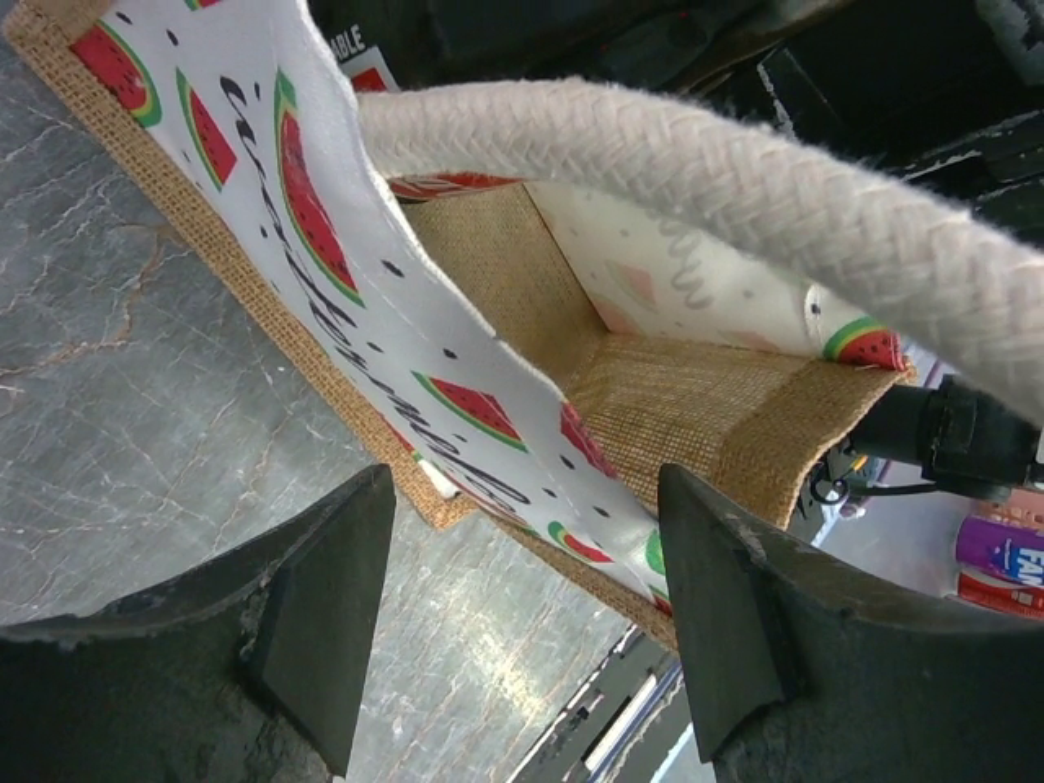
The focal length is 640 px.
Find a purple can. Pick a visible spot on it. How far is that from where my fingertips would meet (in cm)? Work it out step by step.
Where the fingertips would meet: pixel (521, 472), depth ~ 14.9 cm
Purple can: pixel (1008, 553), depth ~ 74.0 cm
Ahead = object depth - fingertip depth = 74.0 - 14.9 = 59.1 cm
Right of the fingertips ~ 56.3 cm
Down from the fingertips ~ 17.3 cm
Distance = sqrt(ahead**2 + right**2 + down**2) = sqrt(59.1**2 + 56.3**2 + 17.3**2) = 83.4 cm
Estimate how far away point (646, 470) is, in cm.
22.3
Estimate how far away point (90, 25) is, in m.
0.163
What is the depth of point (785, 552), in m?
0.091
